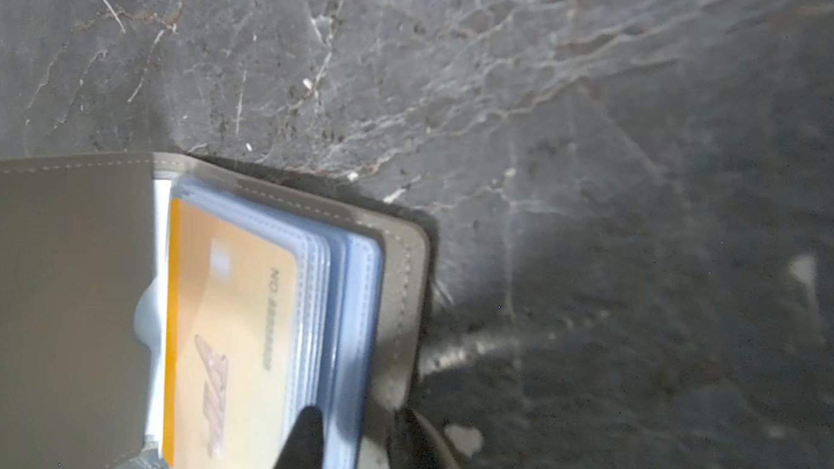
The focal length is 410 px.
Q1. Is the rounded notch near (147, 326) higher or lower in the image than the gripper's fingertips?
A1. higher

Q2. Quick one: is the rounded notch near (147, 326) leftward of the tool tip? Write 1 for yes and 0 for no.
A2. 1

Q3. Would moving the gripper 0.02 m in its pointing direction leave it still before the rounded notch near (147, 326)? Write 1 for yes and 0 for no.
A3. 1

